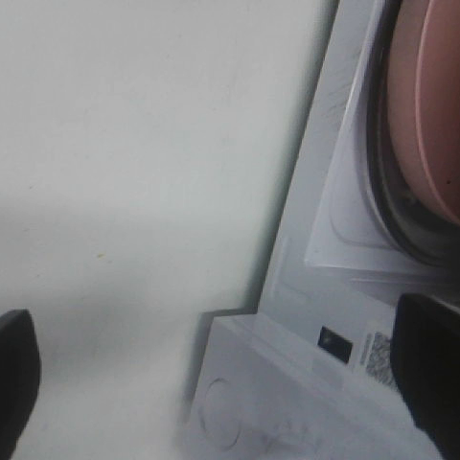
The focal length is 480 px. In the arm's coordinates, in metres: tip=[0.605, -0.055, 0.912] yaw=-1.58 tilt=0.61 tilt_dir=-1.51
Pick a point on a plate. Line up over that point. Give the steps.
Plate: pixel (445, 126)
Spot straight below the gripper: (29, 197)
Gap right in the image ≈ 0.254 m
Gap up in the image ≈ 0.023 m
Image right, in the arm's axes = (cos(yaw), sin(yaw)) = (cos(-1.58), sin(-1.58)) = (-0.009, -1.000)
Image up, in the arm's axes = (-sin(yaw), cos(yaw)) = (1.000, -0.009)
Move = gap right × image right + gap up × image up = 0.254 × (-0.009, -1.000) + 0.023 × (1.000, -0.009) = (0.021, -0.254) m
Target = tip + move = (0.605, -0.055) + (0.021, -0.254) = (0.626, -0.309) m
Distance to move = √(0.021² + (-0.254)²) = 0.255 m
Lined up already (within 0.02 m)? 0.255 ≥ 0.02, so no
